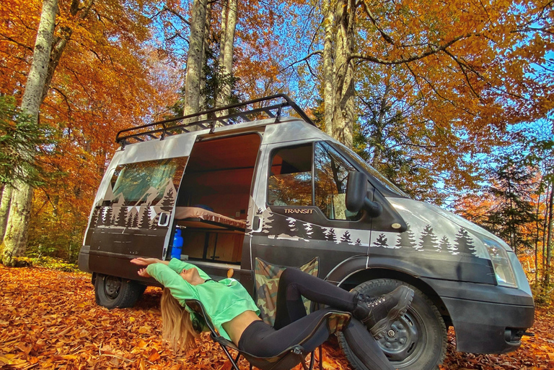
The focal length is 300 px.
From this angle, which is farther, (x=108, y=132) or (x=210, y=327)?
(x=108, y=132)

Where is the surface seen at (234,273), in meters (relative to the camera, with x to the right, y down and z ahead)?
(-0.52, 1.07, 3.67)

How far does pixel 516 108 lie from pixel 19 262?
582 inches

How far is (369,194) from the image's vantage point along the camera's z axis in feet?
10.1

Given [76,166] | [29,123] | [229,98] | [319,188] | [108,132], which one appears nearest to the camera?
[319,188]

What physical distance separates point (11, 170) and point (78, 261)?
5.90ft

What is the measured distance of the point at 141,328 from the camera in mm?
3863

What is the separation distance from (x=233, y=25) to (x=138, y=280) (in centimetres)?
830

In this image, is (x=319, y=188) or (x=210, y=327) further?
(x=319, y=188)

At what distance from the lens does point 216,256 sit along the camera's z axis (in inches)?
250

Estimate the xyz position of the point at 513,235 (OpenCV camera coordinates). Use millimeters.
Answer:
(7700, 1658, 9852)

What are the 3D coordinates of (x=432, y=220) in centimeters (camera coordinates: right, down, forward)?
(150, 34, 291)

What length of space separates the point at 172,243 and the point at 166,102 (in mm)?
16025

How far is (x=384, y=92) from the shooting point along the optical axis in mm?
15148

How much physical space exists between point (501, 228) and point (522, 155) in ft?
8.53

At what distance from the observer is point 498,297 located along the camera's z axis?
2.56m

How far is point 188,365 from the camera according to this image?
2961 mm

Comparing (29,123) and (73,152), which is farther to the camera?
(73,152)

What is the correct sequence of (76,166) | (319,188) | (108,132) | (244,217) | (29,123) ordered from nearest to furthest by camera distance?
(319,188)
(29,123)
(244,217)
(76,166)
(108,132)

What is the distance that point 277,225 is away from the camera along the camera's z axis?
3.51 meters

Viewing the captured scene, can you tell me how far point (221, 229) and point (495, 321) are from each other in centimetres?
422

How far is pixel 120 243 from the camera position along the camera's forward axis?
471 centimetres

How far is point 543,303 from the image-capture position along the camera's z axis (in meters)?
8.51
